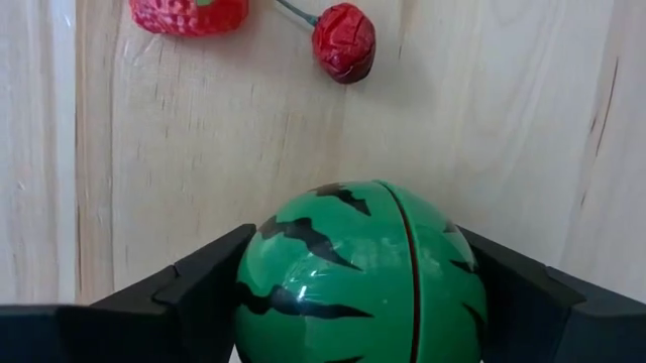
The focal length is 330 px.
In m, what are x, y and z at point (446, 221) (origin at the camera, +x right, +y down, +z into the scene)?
(0.028, 0.009, 0.076)

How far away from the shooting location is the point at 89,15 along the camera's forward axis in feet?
0.323

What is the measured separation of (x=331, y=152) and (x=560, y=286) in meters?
0.070

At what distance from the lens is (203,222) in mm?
109

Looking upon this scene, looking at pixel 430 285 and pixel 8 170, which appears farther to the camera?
pixel 8 170

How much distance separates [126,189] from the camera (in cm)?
10.6

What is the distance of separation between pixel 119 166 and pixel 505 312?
4.65 inches

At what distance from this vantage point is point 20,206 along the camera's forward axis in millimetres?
105

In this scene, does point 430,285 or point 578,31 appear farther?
point 578,31

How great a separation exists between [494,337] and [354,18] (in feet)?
0.295

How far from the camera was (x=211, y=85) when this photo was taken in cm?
10.3

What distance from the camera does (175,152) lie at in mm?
105

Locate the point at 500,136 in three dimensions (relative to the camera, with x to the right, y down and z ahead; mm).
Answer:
(59, -16, 110)

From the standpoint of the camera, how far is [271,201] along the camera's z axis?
10.9cm

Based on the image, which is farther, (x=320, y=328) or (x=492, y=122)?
(x=492, y=122)

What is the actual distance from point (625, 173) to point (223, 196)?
0.140 metres

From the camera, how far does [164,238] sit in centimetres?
10.9
